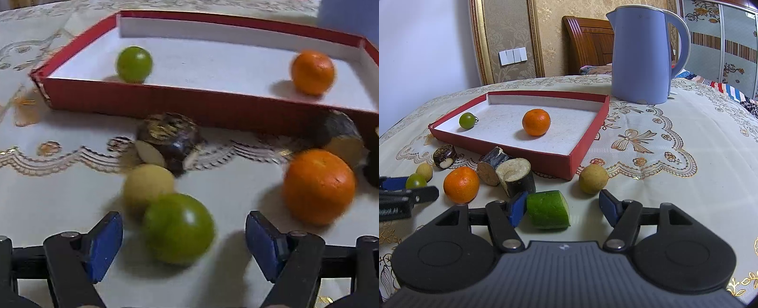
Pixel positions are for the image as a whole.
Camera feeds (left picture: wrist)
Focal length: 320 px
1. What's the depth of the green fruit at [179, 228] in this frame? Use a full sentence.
The green fruit at [179, 228] sits 5.5 inches from the camera.
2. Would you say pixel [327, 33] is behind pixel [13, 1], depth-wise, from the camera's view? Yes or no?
No.
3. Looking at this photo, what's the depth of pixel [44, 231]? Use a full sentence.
The camera sees pixel [44, 231] at a depth of 6.4 inches.
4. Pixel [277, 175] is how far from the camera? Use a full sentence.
The depth of pixel [277, 175] is 8.0 inches.
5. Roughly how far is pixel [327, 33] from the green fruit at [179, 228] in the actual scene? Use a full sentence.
The Euclidean distance from pixel [327, 33] to the green fruit at [179, 228] measures 12.9 inches.
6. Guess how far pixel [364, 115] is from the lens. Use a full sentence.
In camera coordinates, pixel [364, 115] has a depth of 8.2 inches.
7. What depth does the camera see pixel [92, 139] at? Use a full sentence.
Pixel [92, 139] appears at a camera distance of 8.9 inches.
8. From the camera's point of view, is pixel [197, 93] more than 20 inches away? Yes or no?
No.
